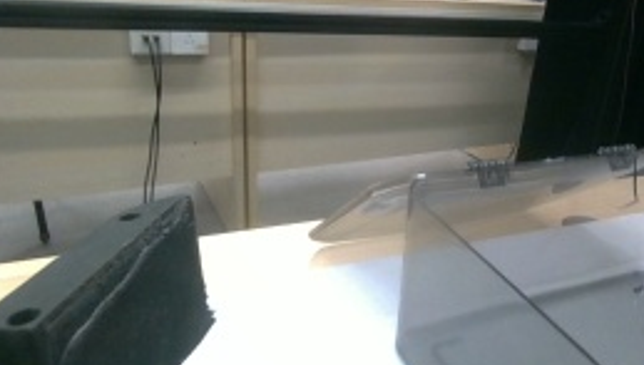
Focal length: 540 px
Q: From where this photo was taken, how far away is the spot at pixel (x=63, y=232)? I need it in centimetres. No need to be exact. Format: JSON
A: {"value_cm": 170}
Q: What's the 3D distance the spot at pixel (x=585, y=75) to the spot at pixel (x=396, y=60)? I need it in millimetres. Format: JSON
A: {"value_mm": 531}
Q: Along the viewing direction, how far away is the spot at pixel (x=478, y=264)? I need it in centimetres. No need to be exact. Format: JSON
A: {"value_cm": 21}
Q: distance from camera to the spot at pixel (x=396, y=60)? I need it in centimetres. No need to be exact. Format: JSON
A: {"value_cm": 157}
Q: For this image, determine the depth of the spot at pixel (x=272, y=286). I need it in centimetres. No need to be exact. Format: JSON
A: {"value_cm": 35}
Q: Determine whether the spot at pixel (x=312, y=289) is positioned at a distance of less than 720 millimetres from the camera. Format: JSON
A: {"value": true}
